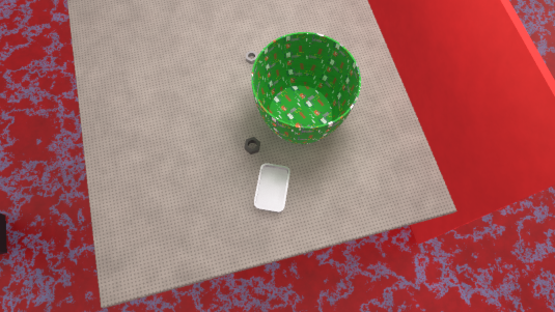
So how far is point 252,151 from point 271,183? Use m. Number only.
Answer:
0.098
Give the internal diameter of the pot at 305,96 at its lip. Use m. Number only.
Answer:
0.248
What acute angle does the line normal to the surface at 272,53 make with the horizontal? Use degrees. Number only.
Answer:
4
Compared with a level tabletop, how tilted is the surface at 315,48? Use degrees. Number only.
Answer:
84
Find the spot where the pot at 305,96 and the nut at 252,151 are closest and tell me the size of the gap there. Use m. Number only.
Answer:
0.043
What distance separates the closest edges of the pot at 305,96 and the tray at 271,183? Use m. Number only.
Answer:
0.064
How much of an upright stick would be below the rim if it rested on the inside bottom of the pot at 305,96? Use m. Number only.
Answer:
0.192
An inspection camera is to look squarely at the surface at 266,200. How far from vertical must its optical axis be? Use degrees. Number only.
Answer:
0
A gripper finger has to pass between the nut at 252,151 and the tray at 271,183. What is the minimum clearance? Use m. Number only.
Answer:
0.041
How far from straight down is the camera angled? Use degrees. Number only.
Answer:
20
